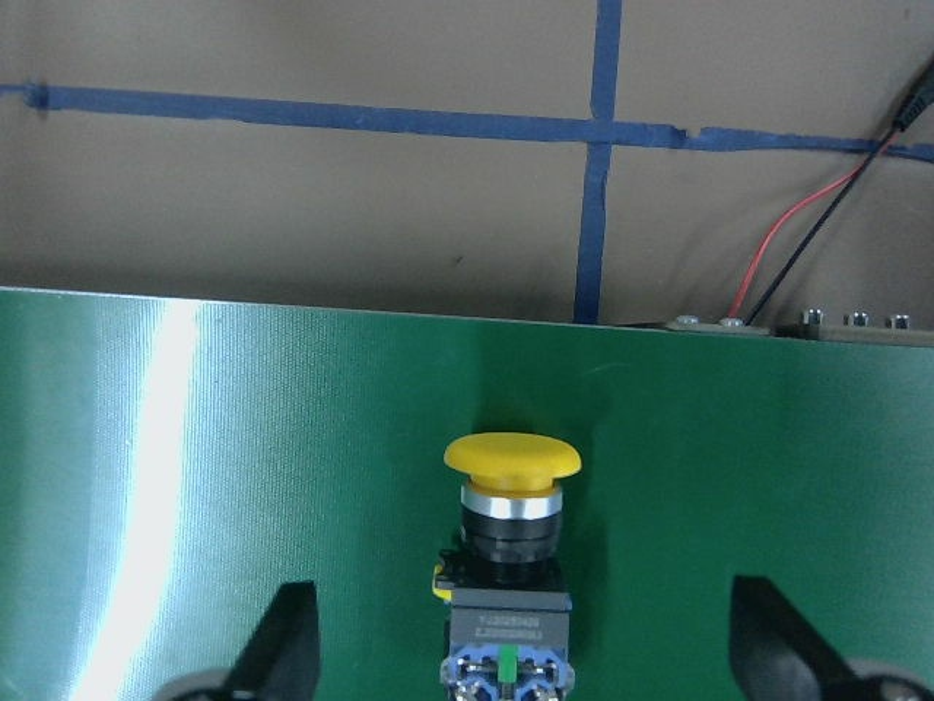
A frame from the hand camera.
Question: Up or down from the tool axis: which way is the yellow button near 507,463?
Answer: Up

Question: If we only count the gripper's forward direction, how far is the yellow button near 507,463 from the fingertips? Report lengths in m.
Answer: About 0.037 m

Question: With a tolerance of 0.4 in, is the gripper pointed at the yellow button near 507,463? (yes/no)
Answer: No

